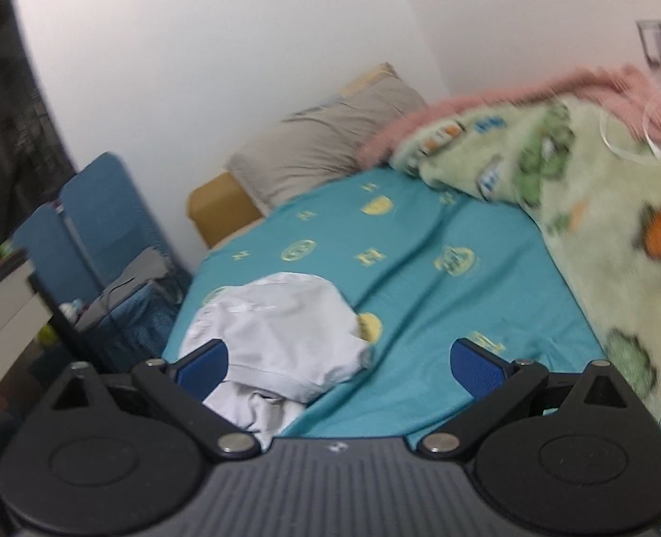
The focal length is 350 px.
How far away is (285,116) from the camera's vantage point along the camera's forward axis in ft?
3.982

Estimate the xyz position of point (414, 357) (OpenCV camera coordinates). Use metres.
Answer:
(0.089, 0.095, 0.356)

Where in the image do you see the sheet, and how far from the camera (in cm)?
[428, 296], 44.8 cm

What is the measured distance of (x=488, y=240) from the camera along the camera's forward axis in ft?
1.655

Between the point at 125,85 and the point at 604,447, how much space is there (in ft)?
5.100

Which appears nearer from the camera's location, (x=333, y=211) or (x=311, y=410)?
(x=311, y=410)

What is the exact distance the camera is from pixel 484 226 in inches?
21.23

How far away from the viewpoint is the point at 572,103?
436mm

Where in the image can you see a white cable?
(652, 146)

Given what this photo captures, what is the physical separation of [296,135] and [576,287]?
0.963 metres

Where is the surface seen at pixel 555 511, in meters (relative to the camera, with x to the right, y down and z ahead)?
(0.033, 0.037, 0.034)

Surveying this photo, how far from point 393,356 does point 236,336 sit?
6.75 inches

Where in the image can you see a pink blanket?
(499,94)

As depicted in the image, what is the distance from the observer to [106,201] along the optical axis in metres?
1.223

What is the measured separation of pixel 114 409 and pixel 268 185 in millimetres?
1067

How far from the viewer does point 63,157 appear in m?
1.191

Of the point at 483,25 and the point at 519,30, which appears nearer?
the point at 519,30

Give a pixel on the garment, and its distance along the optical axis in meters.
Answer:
[282,339], 0.370 meters

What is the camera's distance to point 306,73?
1.158 meters

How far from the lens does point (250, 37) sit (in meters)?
1.079

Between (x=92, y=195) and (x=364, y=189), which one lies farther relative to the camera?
(x=92, y=195)
